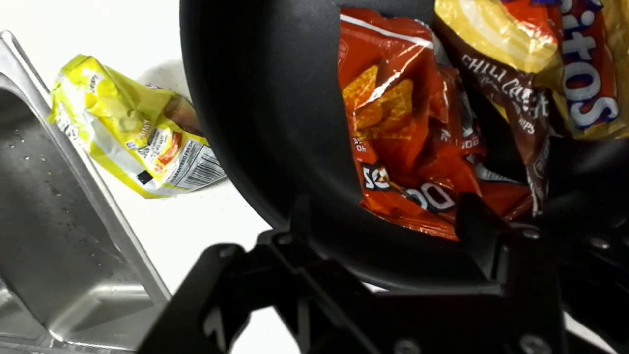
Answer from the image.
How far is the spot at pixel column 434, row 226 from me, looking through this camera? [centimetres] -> I'd estimate 20.7 cm.
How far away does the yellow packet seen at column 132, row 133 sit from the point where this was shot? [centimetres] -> It's about 26.0 cm away.
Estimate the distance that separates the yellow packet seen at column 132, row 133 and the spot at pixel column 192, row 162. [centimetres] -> Around 4.6 cm.
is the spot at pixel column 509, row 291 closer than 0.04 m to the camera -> No
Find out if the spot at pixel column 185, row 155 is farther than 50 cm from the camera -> No
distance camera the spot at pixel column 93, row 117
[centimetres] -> I'd say 25.3 cm.
